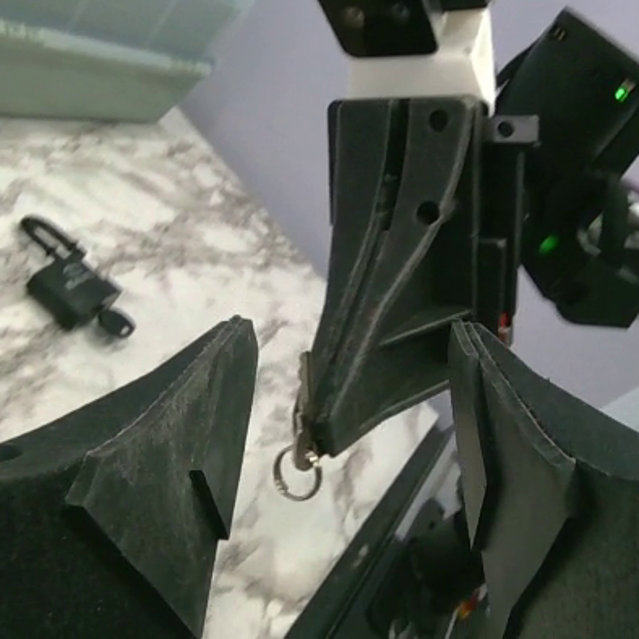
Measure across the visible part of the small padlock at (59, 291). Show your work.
Physical span ≈ 4.7 cm
Opposite edges: (43, 307), (88, 264)
Span in the image = √((88 − 43)² + (307 − 264)²) = 62 px
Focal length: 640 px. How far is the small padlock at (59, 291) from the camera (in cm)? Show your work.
Depth = focal length × physical span ÷ span in the image = 640 × 4.7 ÷ 62 = 48.5 cm
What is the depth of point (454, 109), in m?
0.215
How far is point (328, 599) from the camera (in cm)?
48.2
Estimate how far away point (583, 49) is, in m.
0.279
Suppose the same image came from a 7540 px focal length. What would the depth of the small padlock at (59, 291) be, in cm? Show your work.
Depth = focal length × physical span ÷ span in the image = 7540 × 4.7 ÷ 62 = 571.6 cm
